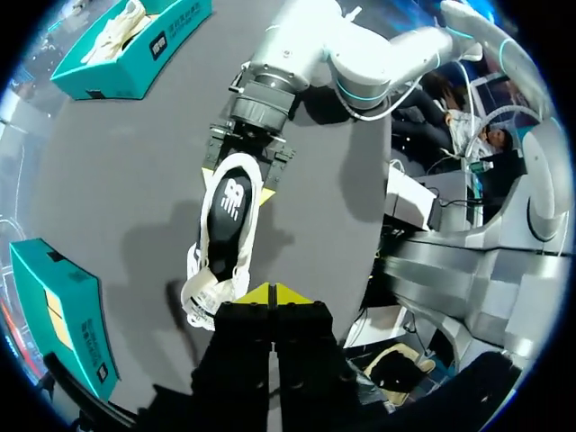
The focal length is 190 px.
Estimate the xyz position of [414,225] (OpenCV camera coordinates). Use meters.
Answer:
(0.636, 0.048, 0.751)

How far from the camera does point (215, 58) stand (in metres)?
0.31

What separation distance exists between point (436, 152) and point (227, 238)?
6.158ft

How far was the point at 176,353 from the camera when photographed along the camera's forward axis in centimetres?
29.5

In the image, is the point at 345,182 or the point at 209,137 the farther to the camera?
the point at 345,182

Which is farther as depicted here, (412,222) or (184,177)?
(412,222)

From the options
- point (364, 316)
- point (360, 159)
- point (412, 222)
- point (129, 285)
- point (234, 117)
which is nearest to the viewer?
point (234, 117)

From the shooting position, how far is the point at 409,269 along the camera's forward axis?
0.56 metres

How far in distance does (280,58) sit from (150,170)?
290mm

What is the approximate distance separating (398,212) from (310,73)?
70.4 cm

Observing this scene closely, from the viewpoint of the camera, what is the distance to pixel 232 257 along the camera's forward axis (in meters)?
0.30

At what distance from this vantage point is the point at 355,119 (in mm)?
401

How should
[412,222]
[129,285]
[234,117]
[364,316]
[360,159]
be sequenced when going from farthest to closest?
[412,222] → [364,316] → [360,159] → [129,285] → [234,117]

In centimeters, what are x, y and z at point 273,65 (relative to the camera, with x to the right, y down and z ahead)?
(-1.1, -19.6, 19.2)

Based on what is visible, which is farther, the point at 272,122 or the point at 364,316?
the point at 364,316

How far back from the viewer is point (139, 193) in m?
0.28

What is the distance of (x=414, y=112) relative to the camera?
1304mm

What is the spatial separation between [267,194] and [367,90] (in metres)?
0.24

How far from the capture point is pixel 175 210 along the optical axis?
0.30 meters

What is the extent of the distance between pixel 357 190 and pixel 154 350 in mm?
603

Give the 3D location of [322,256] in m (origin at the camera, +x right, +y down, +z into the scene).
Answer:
(0.084, 0.083, 0.379)

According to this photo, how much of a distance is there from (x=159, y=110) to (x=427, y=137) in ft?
5.09

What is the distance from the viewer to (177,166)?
0.30m
